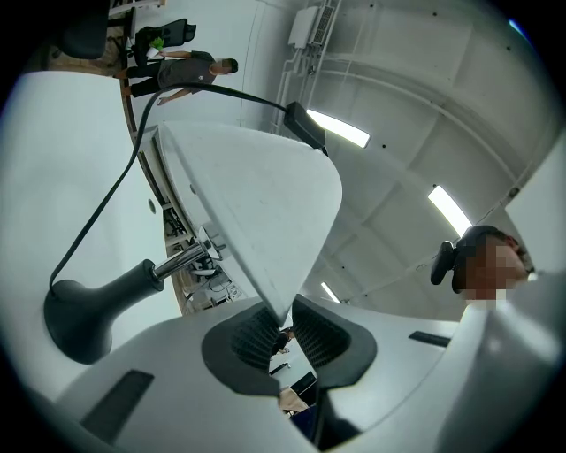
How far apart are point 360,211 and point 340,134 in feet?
5.57

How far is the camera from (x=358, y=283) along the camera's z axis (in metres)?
3.30

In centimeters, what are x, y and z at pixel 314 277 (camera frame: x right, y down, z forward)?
(107.7, 176.0, 448.0)

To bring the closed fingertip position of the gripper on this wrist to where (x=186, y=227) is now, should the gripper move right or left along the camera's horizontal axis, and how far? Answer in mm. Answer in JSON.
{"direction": "left", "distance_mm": 1116}

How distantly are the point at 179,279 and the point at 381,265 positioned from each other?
4.23m

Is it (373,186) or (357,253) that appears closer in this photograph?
(373,186)

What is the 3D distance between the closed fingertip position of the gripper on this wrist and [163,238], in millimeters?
616

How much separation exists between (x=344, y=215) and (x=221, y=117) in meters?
3.49

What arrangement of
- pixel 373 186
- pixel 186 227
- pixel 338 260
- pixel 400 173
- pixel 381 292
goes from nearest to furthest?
pixel 186 227 → pixel 400 173 → pixel 373 186 → pixel 381 292 → pixel 338 260

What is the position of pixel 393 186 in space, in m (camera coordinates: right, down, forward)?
(1.960, -0.741, 1.916)

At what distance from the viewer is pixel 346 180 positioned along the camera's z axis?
2683 millimetres

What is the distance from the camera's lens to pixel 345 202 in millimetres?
2910

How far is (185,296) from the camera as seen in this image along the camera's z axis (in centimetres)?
186.1

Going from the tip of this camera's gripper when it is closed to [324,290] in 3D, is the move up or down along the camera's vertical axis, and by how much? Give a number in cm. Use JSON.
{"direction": "down", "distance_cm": 205.7}

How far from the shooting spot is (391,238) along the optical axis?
227.5 centimetres

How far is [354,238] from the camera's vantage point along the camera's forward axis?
303.3 cm

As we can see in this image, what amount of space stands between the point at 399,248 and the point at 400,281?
2.764 feet

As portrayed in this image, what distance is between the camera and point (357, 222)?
2.83 metres

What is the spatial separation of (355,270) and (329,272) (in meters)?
0.90

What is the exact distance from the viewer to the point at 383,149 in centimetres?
181.0

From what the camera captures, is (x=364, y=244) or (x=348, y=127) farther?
(x=364, y=244)

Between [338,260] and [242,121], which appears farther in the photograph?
[338,260]

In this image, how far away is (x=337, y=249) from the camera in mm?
3607

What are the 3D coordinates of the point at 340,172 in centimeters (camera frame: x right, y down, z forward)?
(127.4, -124.8, 271.5)

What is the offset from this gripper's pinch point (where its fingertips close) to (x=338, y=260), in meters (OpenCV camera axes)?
(1.598, 0.920, 3.603)

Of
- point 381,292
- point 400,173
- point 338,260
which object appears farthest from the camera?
point 338,260

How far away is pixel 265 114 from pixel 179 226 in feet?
10.91
